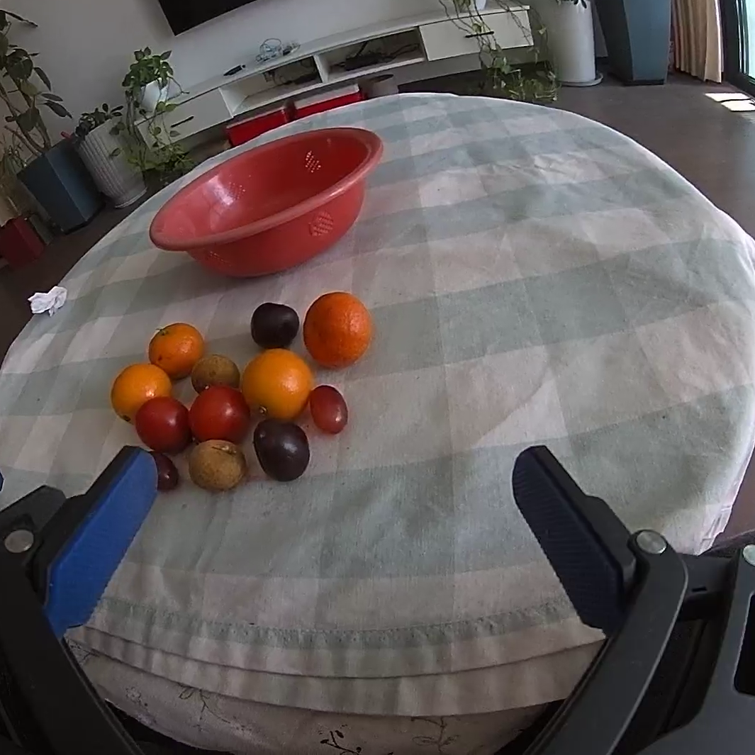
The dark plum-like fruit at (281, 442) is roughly 24 mm across.
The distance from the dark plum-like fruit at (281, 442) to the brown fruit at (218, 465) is 34 mm.
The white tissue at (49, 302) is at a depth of 421 mm.
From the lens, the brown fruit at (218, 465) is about 194 mm away.
